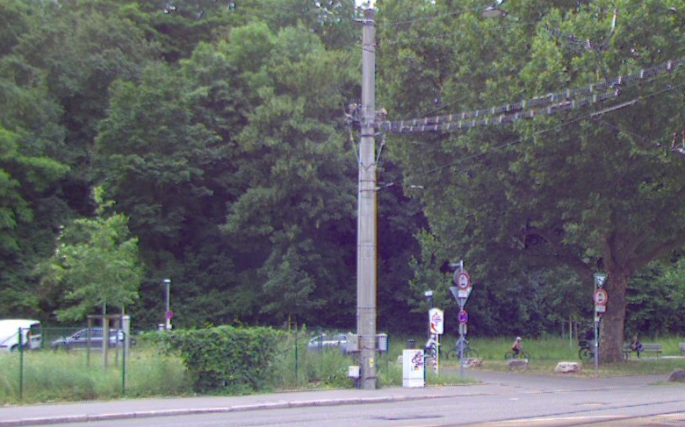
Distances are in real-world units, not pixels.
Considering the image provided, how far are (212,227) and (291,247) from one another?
7.10 meters

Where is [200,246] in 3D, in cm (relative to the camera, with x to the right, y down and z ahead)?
(-893, 211, 5641)

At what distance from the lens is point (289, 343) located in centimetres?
2566

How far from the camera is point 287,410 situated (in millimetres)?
17134

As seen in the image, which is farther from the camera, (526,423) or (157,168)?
(157,168)

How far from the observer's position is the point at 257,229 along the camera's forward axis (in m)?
55.2

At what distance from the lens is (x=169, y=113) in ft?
184

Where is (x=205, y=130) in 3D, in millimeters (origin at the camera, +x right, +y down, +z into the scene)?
(-7966, -4622, 52974)

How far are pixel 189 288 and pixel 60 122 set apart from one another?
1480cm

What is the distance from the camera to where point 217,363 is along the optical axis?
2331 centimetres

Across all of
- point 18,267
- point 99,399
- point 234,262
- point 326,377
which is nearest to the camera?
point 99,399

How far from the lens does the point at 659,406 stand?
53.0 ft

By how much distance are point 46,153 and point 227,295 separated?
13.5m

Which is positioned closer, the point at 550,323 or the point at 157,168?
the point at 157,168

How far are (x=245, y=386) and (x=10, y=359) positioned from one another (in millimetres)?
6018

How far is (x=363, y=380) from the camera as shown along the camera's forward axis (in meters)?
25.3

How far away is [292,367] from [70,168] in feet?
127

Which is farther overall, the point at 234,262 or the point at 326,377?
the point at 234,262

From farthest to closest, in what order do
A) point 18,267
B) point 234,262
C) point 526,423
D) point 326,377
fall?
1. point 234,262
2. point 18,267
3. point 326,377
4. point 526,423

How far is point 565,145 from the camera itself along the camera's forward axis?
31936 millimetres

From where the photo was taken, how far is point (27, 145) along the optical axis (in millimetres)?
54886

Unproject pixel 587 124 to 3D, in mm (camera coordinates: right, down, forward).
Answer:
(8232, -2864, 28703)

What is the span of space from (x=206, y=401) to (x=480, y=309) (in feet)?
128
